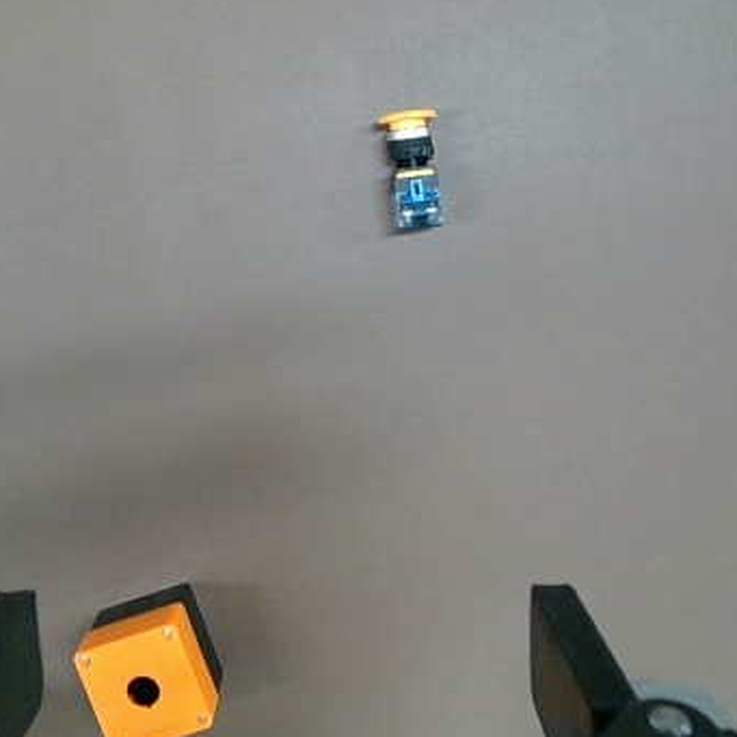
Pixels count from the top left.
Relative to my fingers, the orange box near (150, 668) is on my left.
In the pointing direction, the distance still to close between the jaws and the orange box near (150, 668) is 36.2 cm.
